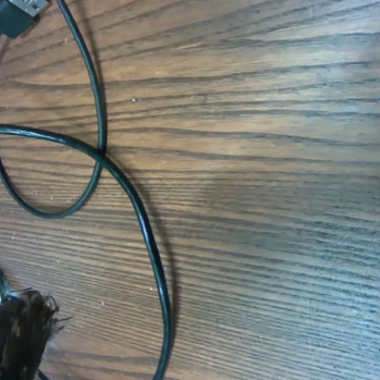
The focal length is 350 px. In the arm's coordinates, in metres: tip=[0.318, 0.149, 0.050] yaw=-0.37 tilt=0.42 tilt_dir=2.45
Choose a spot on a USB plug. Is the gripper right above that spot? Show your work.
USB plug: pixel (15, 12)
Spot straight below the gripper: (285, 228)
Offset right in the image ≈ -0.135 m
Offset up in the image ≈ 0.089 m
Image right, in the arm's axes = (cos(yaw), sin(yaw)) = (cos(-0.37), sin(-0.37)) = (0.932, -0.362)
Image up, in the arm's axes = (-sin(yaw), cos(yaw)) = (0.362, 0.932)
Move = offset right × image right + offset up × image up = -0.135 × (0.932, -0.362) + 0.089 × (0.362, 0.932) = (-0.094, 0.132) m
Target = tip + move = (0.318, 0.149) + (-0.094, 0.132) = (0.224, 0.281) m
Distance to move = √((-0.094)² + 0.132²) = 0.162 m
Lined up (within 0.02 m)? 0.162 ≥ 0.02, so no
